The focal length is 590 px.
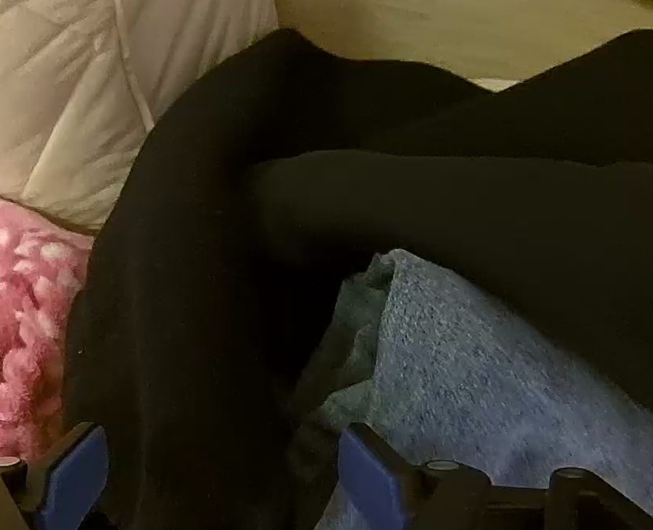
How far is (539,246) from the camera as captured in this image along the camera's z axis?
0.149m

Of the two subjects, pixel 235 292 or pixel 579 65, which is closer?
pixel 235 292

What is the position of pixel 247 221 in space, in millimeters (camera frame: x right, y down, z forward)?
(-28, -16, 213)

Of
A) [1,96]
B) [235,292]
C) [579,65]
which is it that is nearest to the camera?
[235,292]

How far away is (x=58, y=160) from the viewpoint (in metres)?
0.380

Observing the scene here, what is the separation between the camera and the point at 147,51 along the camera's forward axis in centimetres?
36.0

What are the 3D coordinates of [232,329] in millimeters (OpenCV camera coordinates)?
(-30, 21, 187)

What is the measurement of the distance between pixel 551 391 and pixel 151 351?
126mm

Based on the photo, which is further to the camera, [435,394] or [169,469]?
[169,469]

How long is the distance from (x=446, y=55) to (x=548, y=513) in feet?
1.414

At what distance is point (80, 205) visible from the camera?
0.423m

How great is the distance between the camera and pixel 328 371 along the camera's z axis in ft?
0.634

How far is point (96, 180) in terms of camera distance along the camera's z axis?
40.6 cm

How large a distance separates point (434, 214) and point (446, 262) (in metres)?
0.016

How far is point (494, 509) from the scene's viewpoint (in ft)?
0.286

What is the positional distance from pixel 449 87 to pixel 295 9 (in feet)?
0.505

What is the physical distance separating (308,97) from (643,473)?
27.7cm

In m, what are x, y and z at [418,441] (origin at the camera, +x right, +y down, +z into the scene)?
(0.025, 0.046, 0.152)

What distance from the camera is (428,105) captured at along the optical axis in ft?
1.271

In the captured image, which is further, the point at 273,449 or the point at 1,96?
the point at 1,96

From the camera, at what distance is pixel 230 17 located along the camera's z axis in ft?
1.316

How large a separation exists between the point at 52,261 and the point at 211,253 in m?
0.238

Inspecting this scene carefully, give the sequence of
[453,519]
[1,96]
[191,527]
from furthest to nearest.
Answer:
1. [1,96]
2. [191,527]
3. [453,519]
